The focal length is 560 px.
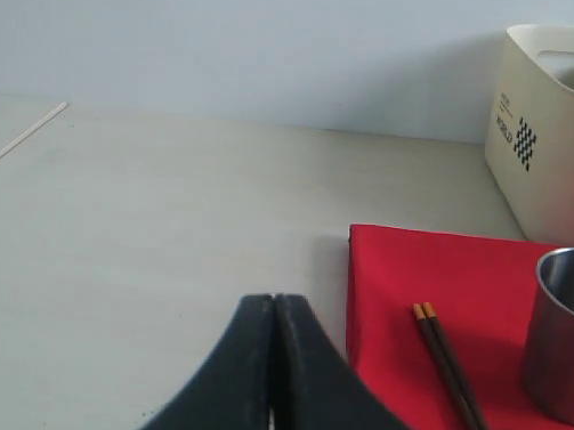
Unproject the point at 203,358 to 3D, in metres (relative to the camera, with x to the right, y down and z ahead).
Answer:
(-0.055, 0.094, 0.372)

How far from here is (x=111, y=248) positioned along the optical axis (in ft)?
1.541

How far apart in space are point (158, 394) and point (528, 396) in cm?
22.5

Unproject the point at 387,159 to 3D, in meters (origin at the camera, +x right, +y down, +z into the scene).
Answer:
(0.114, -0.064, 0.640)

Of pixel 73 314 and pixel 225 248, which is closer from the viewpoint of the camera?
pixel 73 314

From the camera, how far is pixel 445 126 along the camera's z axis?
679 millimetres

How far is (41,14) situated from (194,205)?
0.343 m

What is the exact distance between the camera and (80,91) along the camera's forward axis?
28.32 inches

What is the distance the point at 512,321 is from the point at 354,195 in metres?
0.204

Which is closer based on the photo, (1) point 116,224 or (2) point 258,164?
(1) point 116,224

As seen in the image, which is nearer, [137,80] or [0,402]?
[0,402]

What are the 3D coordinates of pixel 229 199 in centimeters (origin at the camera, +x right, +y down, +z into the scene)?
(-5.6, -1.6, 54.7)

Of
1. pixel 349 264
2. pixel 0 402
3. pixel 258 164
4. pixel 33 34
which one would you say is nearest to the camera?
pixel 0 402

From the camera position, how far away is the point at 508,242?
0.484 metres

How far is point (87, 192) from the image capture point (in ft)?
1.783

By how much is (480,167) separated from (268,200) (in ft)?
0.831

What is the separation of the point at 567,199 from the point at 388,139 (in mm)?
251

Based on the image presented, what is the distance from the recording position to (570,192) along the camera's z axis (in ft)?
1.531

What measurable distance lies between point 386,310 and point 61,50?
531mm

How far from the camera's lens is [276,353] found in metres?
0.097

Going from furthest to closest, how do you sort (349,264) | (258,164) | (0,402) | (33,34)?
1. (33,34)
2. (258,164)
3. (349,264)
4. (0,402)

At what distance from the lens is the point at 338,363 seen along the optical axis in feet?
0.296

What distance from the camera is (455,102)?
660 mm
